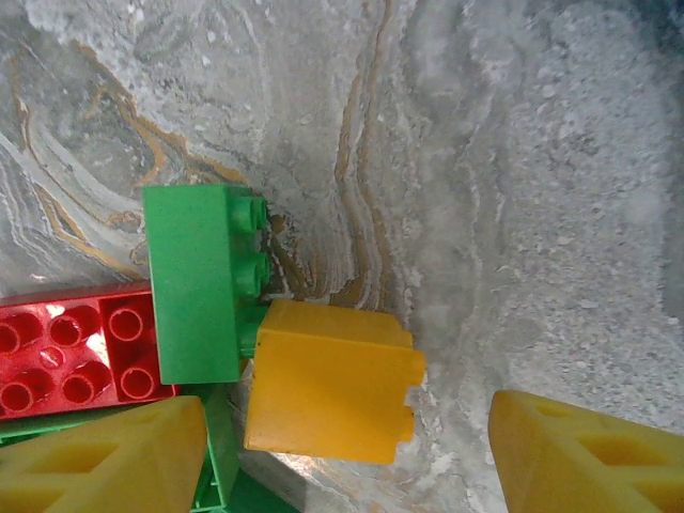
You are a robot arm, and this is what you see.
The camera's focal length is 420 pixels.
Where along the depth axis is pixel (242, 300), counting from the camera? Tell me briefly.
Approximately 10.5 cm.
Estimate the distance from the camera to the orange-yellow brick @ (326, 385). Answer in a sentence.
It's roughly 10.2 cm from the lens.
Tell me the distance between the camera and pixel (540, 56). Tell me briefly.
Close to 12.3 cm.
